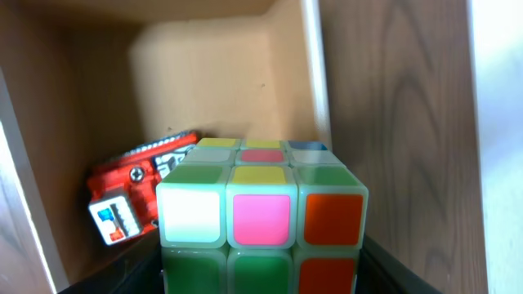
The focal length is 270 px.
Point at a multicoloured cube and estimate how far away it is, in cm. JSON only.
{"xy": [325, 268], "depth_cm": 7.4}
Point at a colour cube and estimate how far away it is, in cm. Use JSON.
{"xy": [258, 268], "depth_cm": 7.4}
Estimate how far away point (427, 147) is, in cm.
33.3
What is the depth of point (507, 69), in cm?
29.9
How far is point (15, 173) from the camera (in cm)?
14.2
